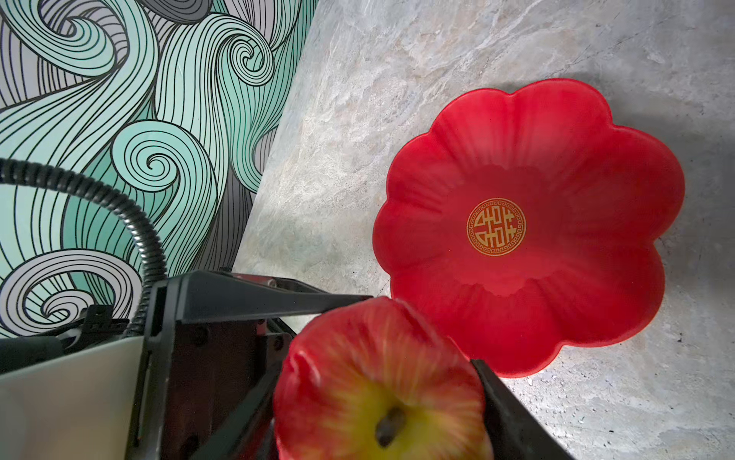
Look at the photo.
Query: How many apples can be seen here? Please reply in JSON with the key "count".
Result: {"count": 1}
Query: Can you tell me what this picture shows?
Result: A gripper holds a red and yellow apple near a red, flower-shaped dish on a grey marbled surface, with a swirly teal pattern off to one side.
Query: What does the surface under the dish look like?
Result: Grey, marbled stone-like surface
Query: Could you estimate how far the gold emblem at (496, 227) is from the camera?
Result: 0.280 metres.
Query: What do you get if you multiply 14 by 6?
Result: 84
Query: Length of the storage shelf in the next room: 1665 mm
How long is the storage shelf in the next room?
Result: 1665 mm
